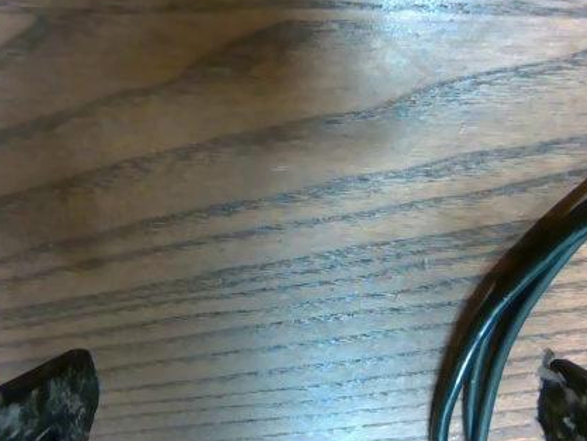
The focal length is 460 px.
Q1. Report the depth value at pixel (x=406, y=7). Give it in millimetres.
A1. Maybe 91 millimetres.

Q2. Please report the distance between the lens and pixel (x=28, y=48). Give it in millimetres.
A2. Pixel (x=28, y=48) sits about 95 millimetres away.

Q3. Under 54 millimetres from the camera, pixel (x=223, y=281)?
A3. nope

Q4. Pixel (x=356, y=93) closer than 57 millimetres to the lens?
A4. nope

